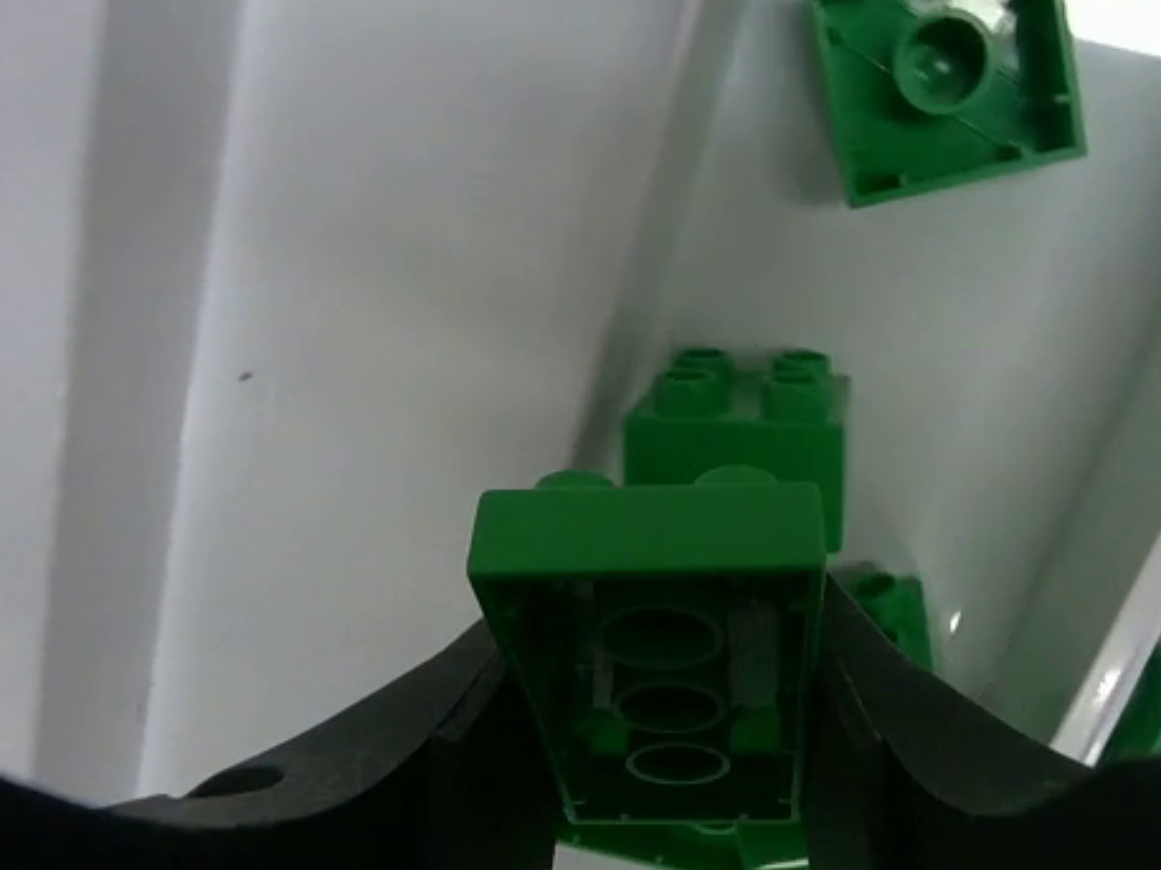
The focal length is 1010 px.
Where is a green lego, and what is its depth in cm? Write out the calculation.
Position in the image: (944, 36)
Opposite edges: (828, 81), (1068, 30)
Apparent size = sqrt((1068 - 828)^2 + (81 - 30)^2) = 245 px
True size: about 3.1 cm
Distance = focal length * true size / apparent size = 1010 * 3.1 / 245 = 12.8 cm
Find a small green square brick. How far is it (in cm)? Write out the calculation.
Position in the image: (650, 612)
Opposite edges: (500, 648), (814, 648)
Apparent size = 814 - 500 = 314 px
True size: about 3.1 cm
Distance = focal length * true size / apparent size = 1010 * 3.1 / 314 = 10.0 cm
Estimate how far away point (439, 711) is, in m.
0.090
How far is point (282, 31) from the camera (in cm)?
16.3
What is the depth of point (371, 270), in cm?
17.4
